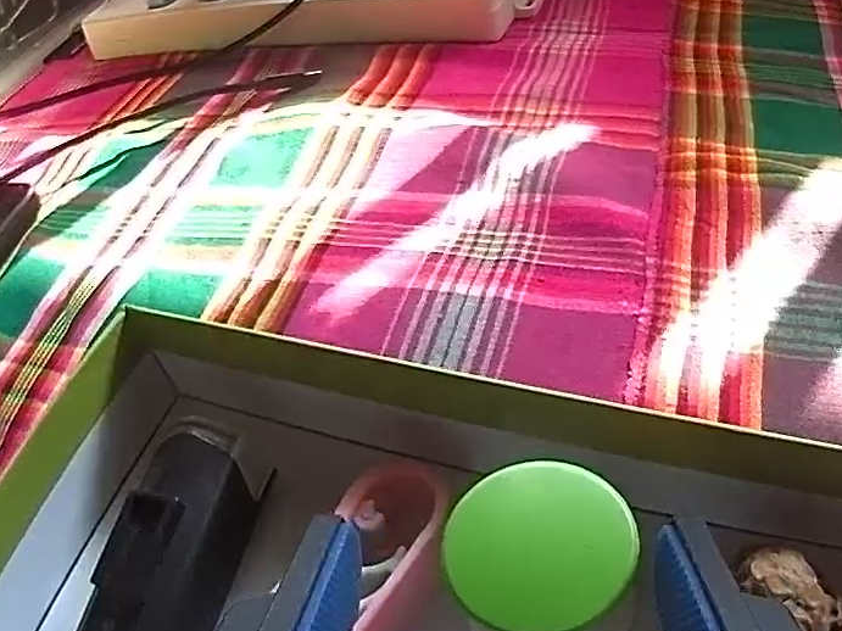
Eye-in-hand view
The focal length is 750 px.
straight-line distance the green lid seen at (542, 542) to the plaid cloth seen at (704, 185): 14.4 cm
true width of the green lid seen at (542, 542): 3.2 cm
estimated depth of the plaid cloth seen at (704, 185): 22.5 cm
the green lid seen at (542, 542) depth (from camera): 12.1 cm
